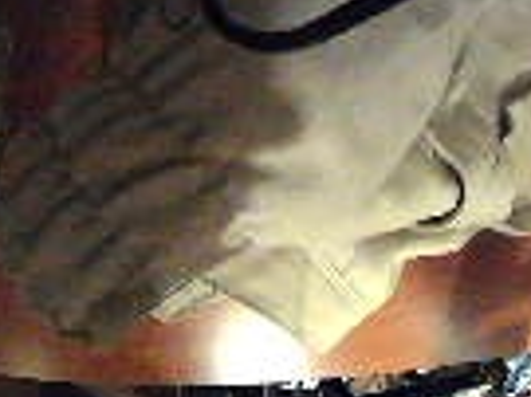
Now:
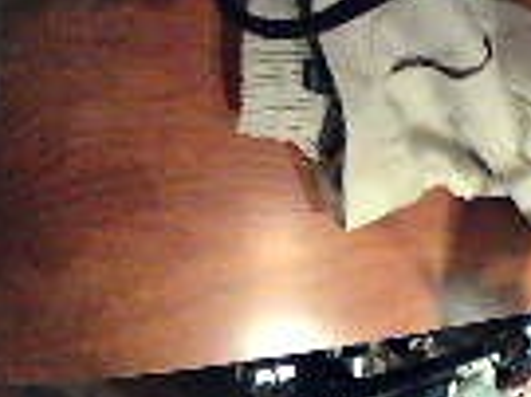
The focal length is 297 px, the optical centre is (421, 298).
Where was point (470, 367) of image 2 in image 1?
[463, 396]
